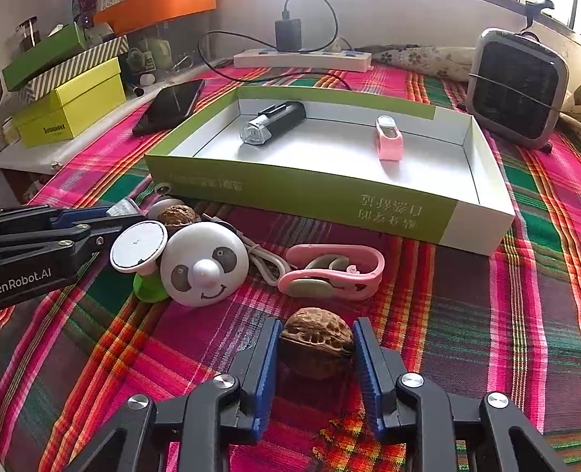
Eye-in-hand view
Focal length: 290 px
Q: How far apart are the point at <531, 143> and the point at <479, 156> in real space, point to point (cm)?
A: 14.1 cm
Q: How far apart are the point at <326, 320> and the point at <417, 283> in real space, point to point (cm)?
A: 6.2 cm
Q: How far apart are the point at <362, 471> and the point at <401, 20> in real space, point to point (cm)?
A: 65.6 cm
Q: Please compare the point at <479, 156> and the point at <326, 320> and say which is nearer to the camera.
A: the point at <326, 320>
